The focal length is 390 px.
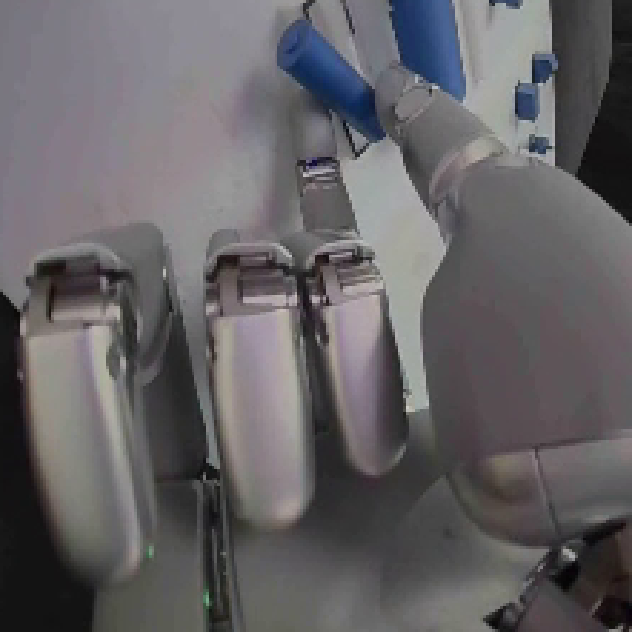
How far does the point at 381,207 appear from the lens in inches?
7.32

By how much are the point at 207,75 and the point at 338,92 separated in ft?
0.149

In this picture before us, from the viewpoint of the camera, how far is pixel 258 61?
0.121 metres

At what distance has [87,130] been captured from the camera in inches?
3.81

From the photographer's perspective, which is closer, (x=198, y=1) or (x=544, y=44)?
(x=198, y=1)

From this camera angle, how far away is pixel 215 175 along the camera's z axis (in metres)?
0.127

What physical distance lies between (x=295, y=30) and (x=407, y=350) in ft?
0.582

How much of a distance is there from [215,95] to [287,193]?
0.139 feet

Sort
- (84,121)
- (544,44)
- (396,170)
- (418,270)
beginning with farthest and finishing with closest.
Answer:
(544,44) > (418,270) > (396,170) > (84,121)

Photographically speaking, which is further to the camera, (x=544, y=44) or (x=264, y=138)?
(x=544, y=44)

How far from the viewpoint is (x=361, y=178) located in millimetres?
171

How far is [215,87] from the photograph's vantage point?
11.5cm

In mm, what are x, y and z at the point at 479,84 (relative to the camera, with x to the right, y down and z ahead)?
(101, -116, 207)

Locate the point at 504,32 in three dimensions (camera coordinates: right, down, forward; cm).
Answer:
(12.5, -15.2, 20.6)

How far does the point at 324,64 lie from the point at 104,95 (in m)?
0.069

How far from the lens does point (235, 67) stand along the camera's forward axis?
4.59 inches

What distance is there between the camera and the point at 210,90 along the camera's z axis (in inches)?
4.51

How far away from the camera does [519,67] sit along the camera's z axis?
23.3 centimetres

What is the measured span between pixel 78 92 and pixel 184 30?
3.5cm

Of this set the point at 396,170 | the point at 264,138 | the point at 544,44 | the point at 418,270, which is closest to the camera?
the point at 264,138

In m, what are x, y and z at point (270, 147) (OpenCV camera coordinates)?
(-0.018, -0.048, 0.136)

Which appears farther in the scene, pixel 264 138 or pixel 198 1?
pixel 264 138

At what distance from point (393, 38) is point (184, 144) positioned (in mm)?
101
